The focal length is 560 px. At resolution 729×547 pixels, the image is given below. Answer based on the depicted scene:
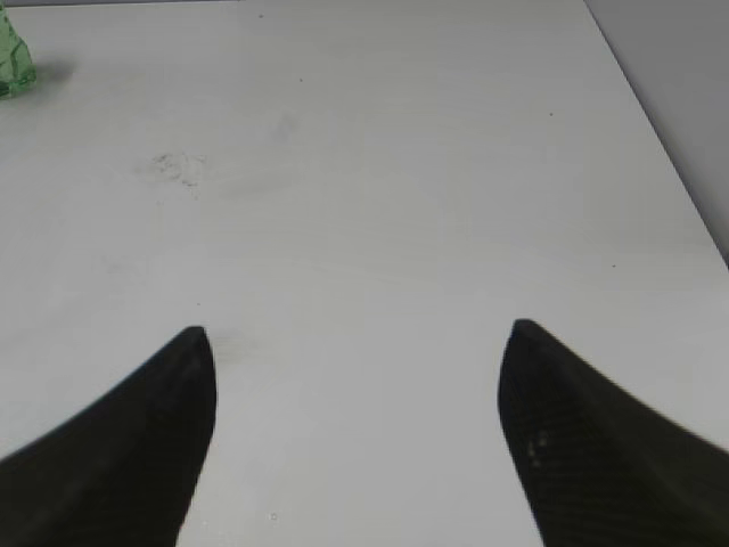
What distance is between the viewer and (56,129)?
502mm

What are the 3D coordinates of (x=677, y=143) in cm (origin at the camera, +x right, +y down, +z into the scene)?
(27.0, -9.5, 49.0)

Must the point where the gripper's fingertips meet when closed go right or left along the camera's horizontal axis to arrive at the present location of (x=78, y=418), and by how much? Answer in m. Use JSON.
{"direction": "left", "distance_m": 0.041}

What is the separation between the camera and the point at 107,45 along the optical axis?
580mm

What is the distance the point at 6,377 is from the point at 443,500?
281 mm

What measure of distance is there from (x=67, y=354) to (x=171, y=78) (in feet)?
0.97

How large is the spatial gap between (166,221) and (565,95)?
37.4 centimetres

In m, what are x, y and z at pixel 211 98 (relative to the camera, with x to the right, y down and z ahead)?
(-0.146, -0.145, 0.527)

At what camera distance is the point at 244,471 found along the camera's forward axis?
32.2 centimetres

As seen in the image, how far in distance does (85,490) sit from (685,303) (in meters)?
0.41

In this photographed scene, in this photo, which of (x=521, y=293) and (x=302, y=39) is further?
(x=302, y=39)

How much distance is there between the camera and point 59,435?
3.05 inches

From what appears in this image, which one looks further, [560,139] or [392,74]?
[392,74]

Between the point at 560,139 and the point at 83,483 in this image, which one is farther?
the point at 560,139

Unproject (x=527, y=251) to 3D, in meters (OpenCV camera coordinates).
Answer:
(0.120, -0.001, 0.418)

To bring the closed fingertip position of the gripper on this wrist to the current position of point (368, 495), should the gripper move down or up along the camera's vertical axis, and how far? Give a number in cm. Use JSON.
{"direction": "down", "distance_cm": 11.0}

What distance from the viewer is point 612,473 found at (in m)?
0.08

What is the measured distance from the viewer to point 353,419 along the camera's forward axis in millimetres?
341

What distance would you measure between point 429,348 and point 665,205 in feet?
0.76

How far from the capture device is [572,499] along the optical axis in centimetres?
9.1

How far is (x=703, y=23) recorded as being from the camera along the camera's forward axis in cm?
45.2

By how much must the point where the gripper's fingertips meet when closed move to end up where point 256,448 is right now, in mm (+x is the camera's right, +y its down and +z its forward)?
(-64, 90, 209)

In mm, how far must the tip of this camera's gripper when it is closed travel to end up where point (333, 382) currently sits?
242

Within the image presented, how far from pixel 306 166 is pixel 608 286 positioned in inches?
9.98

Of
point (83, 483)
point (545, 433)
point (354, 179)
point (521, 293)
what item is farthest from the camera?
point (354, 179)

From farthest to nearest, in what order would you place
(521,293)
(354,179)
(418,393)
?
(354,179)
(521,293)
(418,393)

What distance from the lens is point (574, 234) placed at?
427mm
